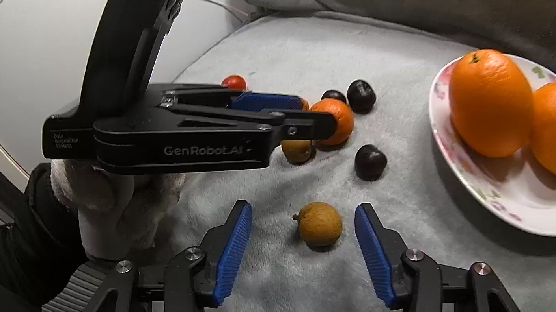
**How wide should I open the fingers to get around the brownish-green fruit located at (319,221)?**
~2.6 centimeters

**Say the depth of the brownish-green fruit located at (319,221).**
~13.3 centimeters

**How far does the floral plate lie from the point of view of this shot?**
~11.3 centimeters

